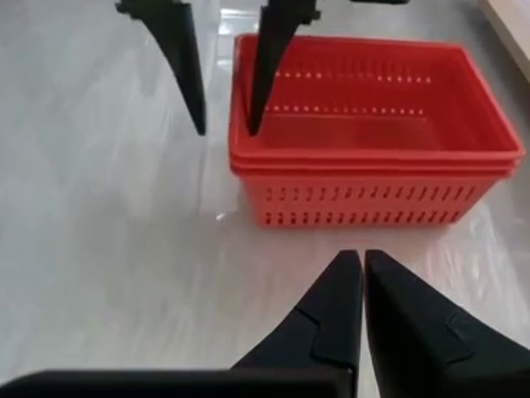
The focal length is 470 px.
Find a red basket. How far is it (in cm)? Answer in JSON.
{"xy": [348, 116], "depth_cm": 35.1}
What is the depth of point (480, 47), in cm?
45.8
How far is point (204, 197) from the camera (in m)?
0.290
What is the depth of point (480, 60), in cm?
44.1
